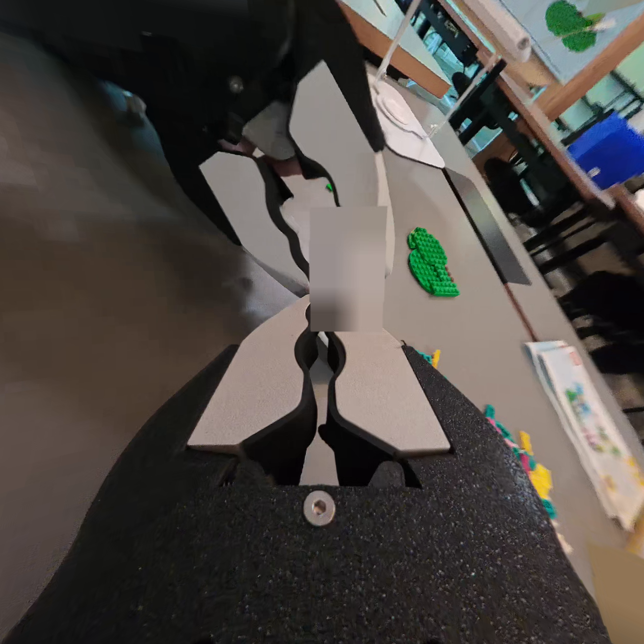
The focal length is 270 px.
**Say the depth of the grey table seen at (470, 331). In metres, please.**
approximately 0.31 metres

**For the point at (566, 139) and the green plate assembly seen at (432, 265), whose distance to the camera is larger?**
the point at (566, 139)

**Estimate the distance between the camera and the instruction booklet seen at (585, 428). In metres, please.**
approximately 0.33 metres

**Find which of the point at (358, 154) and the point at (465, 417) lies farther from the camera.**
the point at (358, 154)

